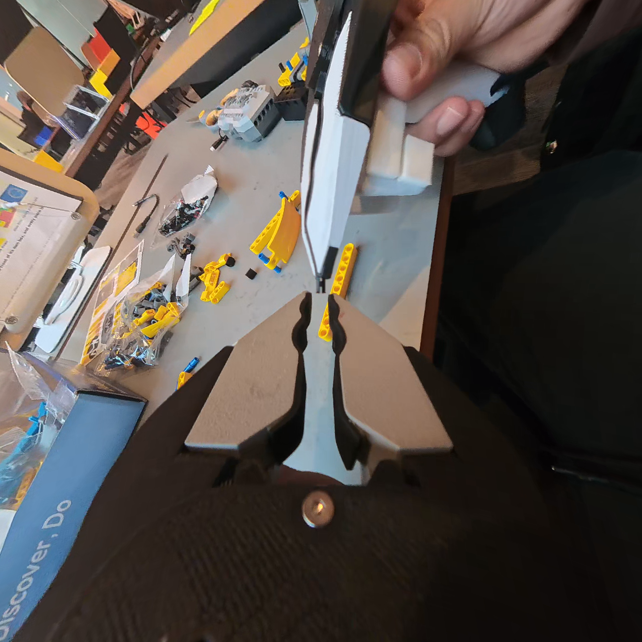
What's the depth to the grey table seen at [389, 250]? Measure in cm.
18.2 cm

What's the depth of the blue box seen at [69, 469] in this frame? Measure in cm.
21.7 cm

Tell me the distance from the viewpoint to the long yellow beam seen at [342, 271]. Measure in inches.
7.4 in

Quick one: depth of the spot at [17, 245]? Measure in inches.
16.5 in

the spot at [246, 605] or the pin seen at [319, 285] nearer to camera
the spot at [246, 605]

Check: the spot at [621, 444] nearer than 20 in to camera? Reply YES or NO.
YES

